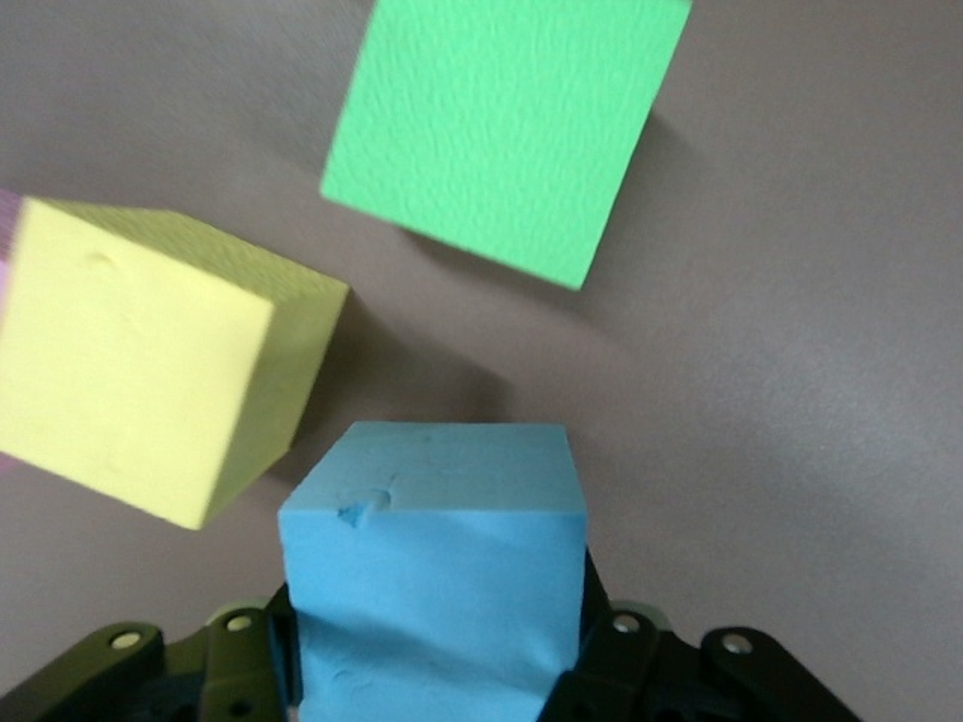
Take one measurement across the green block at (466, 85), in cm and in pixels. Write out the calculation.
True size ≈ 5.9 cm
Edge pixels: (362, 47), (636, 147)
Apparent size = √((636 - 362)² + (147 - 47)²) = 292 px
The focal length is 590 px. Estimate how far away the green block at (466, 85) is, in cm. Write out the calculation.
Distance = focal length × true size / apparent size = 590 × 5.9 / 292 = 11.9 cm
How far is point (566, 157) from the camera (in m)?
0.120
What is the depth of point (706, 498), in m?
0.197
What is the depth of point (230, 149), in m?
0.181
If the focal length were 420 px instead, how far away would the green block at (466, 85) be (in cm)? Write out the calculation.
Distance = focal length × true size / apparent size = 420 × 5.9 / 292 = 8.5 cm
